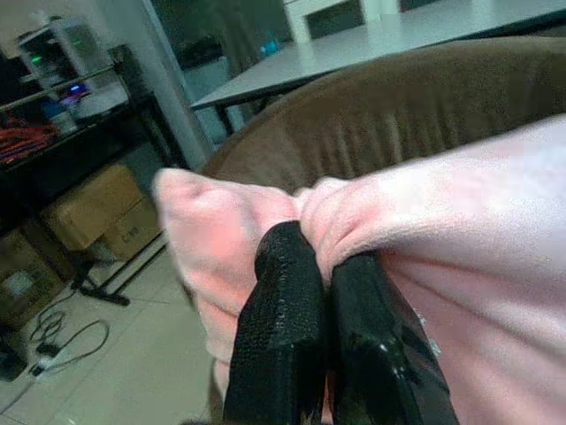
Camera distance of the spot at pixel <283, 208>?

0.109 m

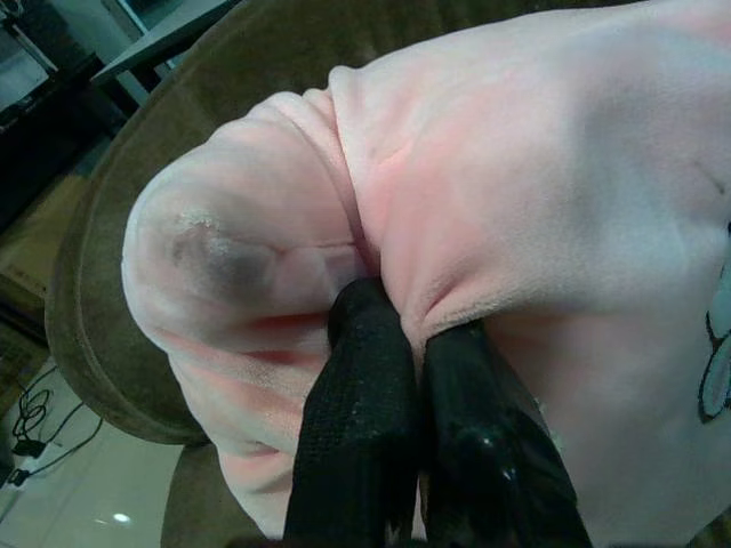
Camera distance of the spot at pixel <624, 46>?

0.091 m

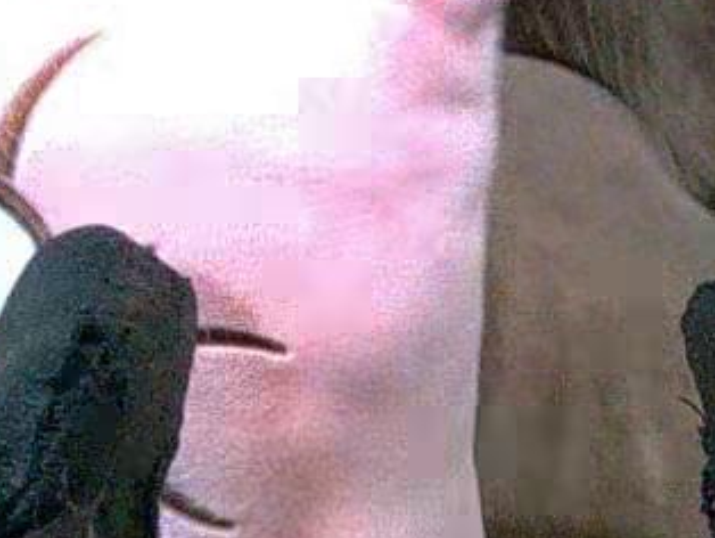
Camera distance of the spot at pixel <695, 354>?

0.102 m

